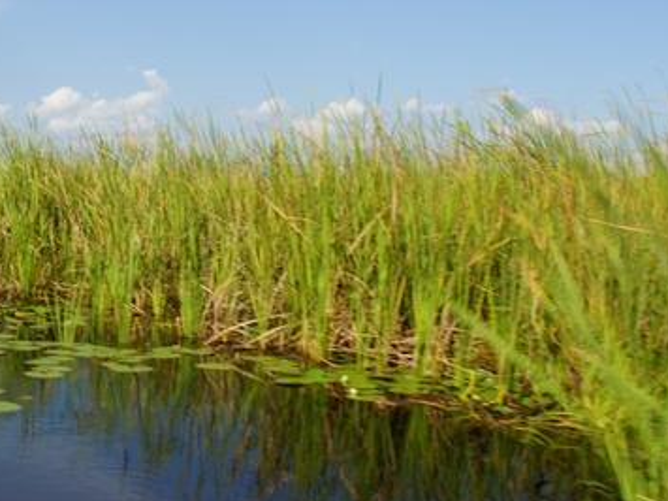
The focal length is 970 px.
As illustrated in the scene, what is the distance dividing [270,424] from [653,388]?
176 cm

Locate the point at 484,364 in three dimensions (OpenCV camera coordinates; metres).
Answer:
(0.77, 0.60, 5.18)

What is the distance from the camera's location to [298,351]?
19.4ft

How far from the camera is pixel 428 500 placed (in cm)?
346

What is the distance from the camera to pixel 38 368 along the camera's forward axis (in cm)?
508

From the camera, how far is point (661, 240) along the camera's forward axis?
2.23 metres

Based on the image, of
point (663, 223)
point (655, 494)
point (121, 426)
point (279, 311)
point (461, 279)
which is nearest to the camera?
point (655, 494)

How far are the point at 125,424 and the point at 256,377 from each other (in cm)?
111

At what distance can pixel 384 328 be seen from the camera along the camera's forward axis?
5411mm

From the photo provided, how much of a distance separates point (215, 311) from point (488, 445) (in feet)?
8.14

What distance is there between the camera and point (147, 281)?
6729 mm

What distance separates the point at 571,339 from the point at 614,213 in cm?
93

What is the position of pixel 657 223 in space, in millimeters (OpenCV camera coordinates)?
(837, -67, 2703)

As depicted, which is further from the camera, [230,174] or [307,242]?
[230,174]

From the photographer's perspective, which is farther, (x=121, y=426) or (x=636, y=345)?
(x=121, y=426)

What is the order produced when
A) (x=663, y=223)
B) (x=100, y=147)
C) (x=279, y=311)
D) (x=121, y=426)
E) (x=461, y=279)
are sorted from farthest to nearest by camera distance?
(x=100, y=147) > (x=279, y=311) > (x=461, y=279) > (x=121, y=426) > (x=663, y=223)

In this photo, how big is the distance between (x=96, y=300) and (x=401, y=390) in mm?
2789

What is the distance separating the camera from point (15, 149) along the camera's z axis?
7.92 meters

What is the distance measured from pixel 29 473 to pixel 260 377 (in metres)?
1.92

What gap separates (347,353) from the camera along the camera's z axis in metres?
5.71

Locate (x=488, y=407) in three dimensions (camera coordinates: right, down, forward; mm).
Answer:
(718, 746, 4706)

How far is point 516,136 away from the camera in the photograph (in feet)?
18.0

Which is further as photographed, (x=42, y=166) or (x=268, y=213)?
(x=42, y=166)
